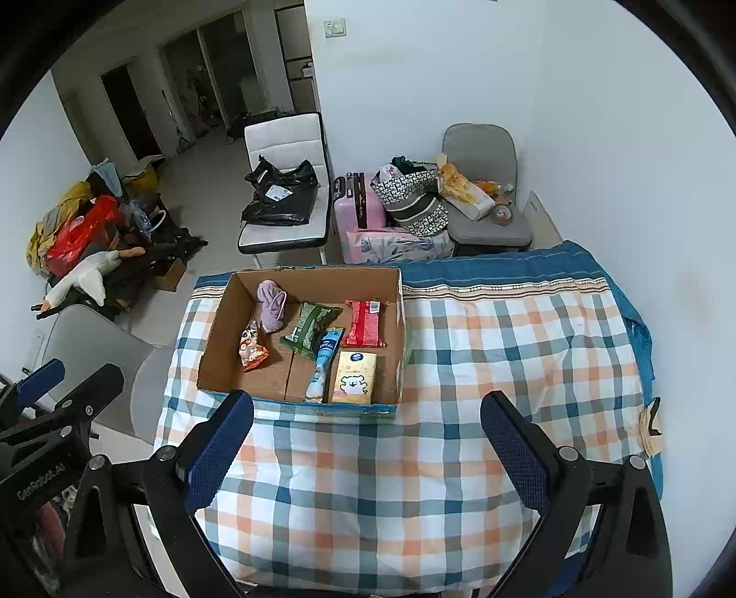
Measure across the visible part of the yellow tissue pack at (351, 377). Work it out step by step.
Real span ≈ 6.4 cm
Opposite edges: (335, 375), (374, 381)
Span in the image = √((374 - 335)² + (381 - 375)²) = 39 px
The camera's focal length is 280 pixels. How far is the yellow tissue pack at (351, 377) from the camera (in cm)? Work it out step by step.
Distance = focal length × real span / span in the image = 280 × 6.4 / 39 = 45.9 cm
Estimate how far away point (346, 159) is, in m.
1.293
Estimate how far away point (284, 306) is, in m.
0.600
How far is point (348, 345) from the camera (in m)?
0.528
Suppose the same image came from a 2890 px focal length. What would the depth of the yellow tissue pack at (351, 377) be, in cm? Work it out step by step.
Distance = focal length × real span / span in the image = 2890 × 6.4 / 39 = 474.3 cm
